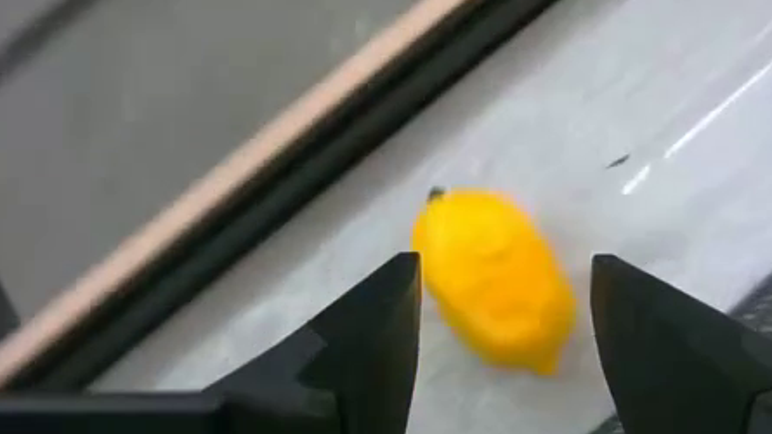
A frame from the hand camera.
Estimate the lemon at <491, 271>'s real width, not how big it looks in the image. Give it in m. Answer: 0.043 meters.
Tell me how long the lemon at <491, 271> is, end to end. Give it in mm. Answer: 74 millimeters.
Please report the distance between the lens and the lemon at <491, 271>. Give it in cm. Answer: 19.1 centimeters.
